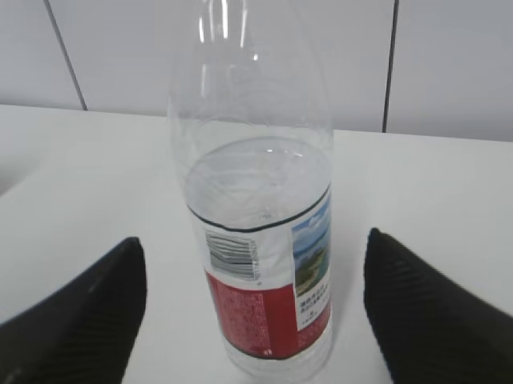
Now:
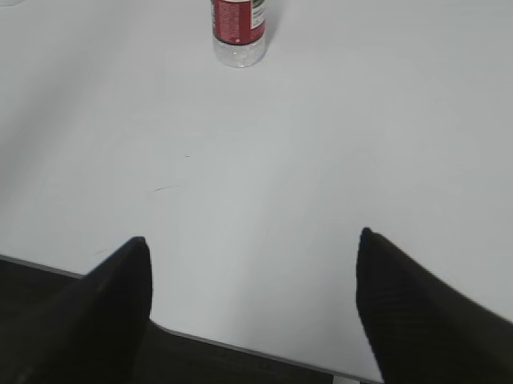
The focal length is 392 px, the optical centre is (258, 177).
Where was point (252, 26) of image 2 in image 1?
[301, 326]
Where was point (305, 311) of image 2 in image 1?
out of view
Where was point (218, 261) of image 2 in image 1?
out of view
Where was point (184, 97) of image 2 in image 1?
out of view
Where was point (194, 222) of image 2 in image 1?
out of view
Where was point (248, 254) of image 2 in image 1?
out of view
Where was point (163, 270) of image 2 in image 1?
out of view
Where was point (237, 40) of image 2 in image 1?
[267, 351]
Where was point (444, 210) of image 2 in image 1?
out of view
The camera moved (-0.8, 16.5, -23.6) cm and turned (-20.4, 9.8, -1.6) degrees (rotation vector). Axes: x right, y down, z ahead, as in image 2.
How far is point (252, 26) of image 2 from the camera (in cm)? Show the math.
Match in image 1: (301, 326)
Lens distortion: small
Without the rotation = (301, 326) rotated by (20.4, -9.8, 1.6) degrees = (230, 179)
Shift in y = 179 − 26 = 153 px
Pixels from centre = 179 − 177 = 2 px
Depth = (focal length × move down − pixels from centre × move ahead) ÷ shift = (392 × 16.5 − 2 × (-23.6)) ÷ 153 = (6468 − (-47.2)) ÷ 153 = 6515.2 ÷ 153 = 42.6 cm
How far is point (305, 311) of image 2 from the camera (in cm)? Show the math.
Match in image 1: out of view, so can't triangulate
Depth by eye ≈ 32.3 cm
